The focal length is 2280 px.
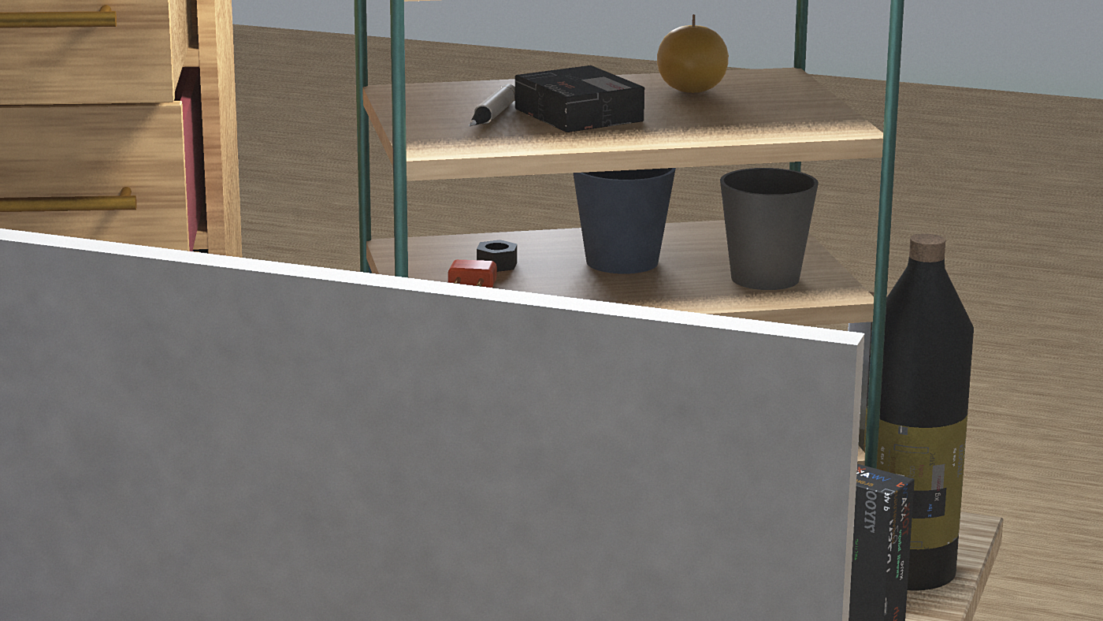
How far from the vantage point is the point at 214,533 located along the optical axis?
1.463 metres

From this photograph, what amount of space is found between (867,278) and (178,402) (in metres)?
3.463

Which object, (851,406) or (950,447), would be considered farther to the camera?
(950,447)

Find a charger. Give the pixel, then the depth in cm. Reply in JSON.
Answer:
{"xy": [473, 273], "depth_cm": 186.6}

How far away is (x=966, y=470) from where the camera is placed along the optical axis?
151.31 inches

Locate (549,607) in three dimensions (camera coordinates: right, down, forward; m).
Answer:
(-0.001, 0.182, 1.397)

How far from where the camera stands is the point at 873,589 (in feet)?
5.977

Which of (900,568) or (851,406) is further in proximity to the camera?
(900,568)

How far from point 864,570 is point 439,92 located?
0.533 meters

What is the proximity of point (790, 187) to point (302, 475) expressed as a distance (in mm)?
632

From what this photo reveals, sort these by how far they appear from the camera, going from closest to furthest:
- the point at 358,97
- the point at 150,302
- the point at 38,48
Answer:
the point at 150,302 → the point at 38,48 → the point at 358,97

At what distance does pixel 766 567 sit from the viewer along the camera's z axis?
133.9 centimetres

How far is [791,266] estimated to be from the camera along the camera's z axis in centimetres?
187.4

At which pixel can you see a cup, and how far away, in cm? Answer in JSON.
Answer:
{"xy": [767, 224], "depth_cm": 184.9}

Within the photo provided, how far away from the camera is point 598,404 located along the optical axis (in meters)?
1.341

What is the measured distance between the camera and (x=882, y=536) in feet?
5.916

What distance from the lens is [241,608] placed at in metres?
1.475

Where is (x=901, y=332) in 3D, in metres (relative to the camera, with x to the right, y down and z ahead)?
(0.298, 0.019, 1.940)

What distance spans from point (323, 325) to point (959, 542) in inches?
35.67
